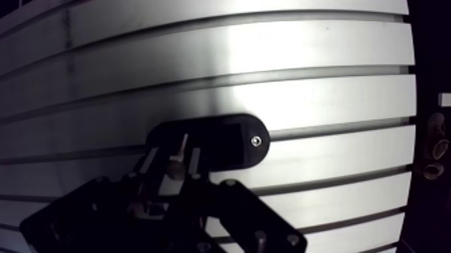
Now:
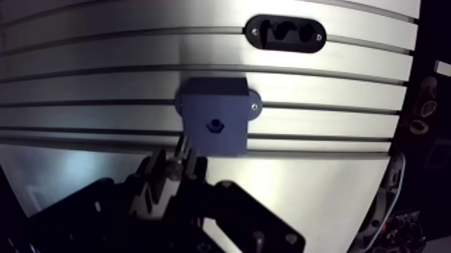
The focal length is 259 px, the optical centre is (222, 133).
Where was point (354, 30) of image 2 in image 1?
[315, 113]
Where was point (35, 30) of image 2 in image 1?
out of view
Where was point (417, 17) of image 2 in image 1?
[413, 62]
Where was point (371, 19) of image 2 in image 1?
[341, 88]
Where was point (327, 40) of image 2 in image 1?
[275, 138]
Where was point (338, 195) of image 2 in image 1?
out of view
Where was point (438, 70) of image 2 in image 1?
[443, 104]
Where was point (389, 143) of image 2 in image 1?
[394, 249]
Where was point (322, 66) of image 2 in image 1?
[272, 180]
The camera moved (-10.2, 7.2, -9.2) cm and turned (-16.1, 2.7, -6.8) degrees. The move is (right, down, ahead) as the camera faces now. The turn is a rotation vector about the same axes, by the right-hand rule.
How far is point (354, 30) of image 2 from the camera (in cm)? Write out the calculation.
Match in image 1: (315, 113)
Lens distortion: too large to triangulate
Estimated depth: about 29.2 cm
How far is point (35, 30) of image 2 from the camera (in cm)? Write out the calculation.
Match in image 1: out of view, so can't triangulate
Estimated depth: about 30.2 cm
